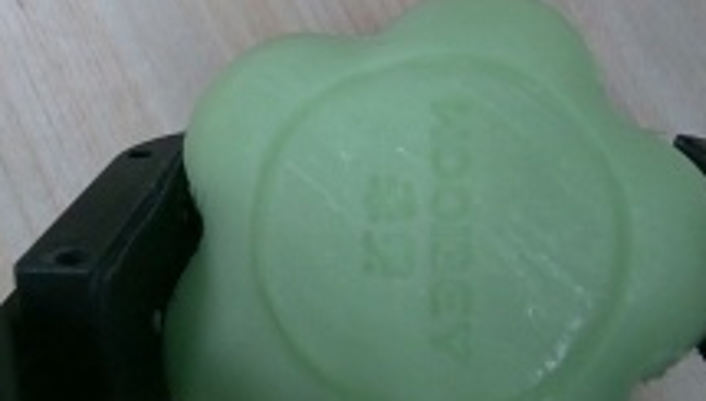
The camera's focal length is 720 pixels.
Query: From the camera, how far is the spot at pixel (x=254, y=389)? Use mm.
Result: 74 mm.
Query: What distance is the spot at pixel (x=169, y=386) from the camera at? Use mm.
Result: 81 mm.
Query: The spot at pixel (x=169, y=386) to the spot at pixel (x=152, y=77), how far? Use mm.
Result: 66 mm.
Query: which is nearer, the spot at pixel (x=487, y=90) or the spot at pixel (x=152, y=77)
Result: The spot at pixel (x=487, y=90).
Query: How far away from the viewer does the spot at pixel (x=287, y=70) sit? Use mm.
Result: 77 mm.
